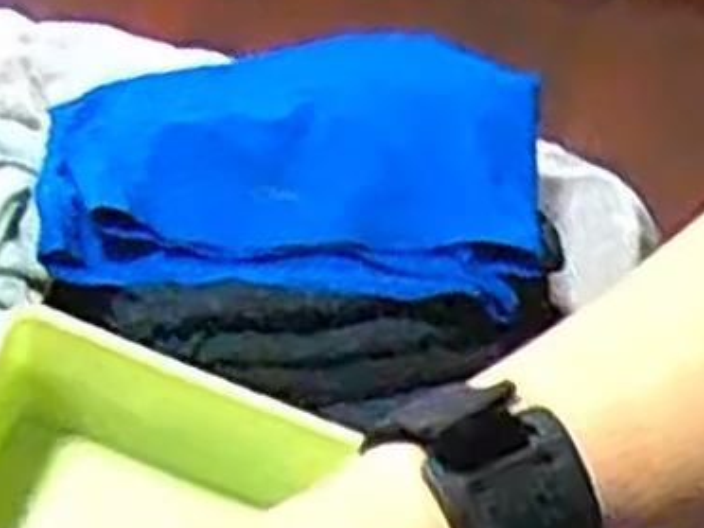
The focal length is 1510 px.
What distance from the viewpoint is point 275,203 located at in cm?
90.0

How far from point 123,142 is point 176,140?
0.03 metres

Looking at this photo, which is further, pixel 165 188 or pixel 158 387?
pixel 165 188

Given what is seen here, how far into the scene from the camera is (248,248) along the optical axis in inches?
34.92

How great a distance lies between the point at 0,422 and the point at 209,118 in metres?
0.26

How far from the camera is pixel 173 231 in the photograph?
876mm

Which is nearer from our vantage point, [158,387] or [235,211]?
[158,387]

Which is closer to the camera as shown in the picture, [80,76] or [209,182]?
[209,182]

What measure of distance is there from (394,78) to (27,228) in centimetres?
25.9

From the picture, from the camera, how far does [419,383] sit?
3.030ft

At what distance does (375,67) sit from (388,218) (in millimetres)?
122

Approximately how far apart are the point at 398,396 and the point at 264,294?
0.346ft

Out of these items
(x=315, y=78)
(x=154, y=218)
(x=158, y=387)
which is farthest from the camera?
(x=315, y=78)

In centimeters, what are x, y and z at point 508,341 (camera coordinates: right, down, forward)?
(9.7, 4.8, 94.3)

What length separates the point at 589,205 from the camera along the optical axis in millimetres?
1145

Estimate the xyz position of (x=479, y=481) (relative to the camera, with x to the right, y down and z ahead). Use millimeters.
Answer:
(28, 48, 339)

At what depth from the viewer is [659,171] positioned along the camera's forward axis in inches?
70.79

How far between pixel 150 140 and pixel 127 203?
5.3cm

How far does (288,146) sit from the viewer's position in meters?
0.91

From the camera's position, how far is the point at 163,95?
970 mm

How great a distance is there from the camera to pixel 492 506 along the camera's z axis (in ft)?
1.12

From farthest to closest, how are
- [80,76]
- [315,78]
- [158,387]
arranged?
[80,76] > [315,78] > [158,387]

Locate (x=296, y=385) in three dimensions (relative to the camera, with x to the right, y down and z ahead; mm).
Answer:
(-33, 72, 901)
